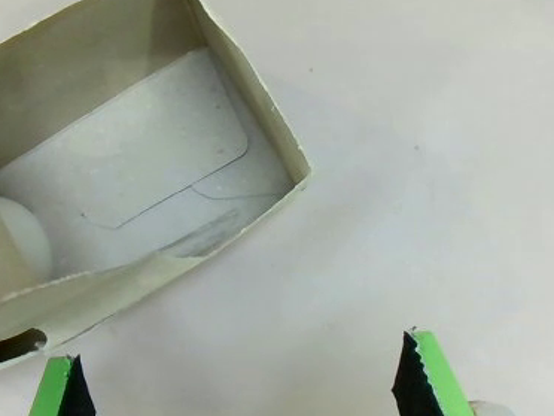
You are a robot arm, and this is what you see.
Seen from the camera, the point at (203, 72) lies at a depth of 10 inches.
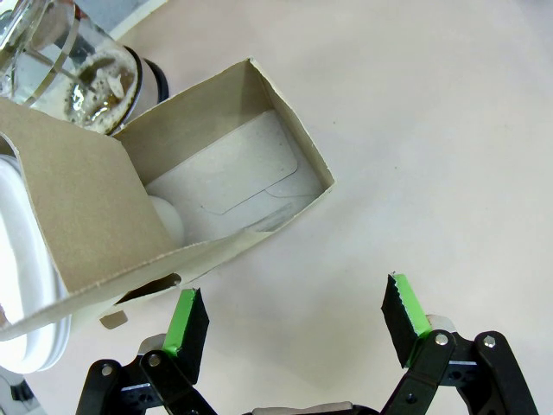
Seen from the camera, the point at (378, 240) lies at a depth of 9 inches.
